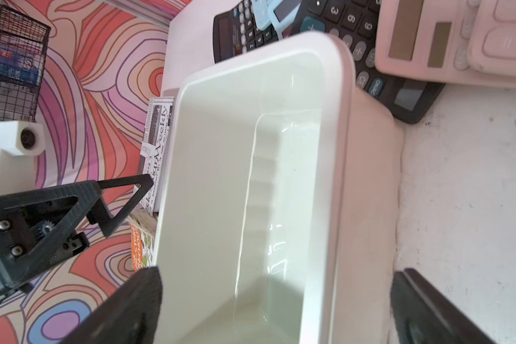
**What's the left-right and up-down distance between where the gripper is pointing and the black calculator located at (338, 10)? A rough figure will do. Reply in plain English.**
2 inches to the right and 3 inches up, then it's aligned.

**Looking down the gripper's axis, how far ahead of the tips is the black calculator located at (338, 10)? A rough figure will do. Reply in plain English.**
That'd be 8 inches.

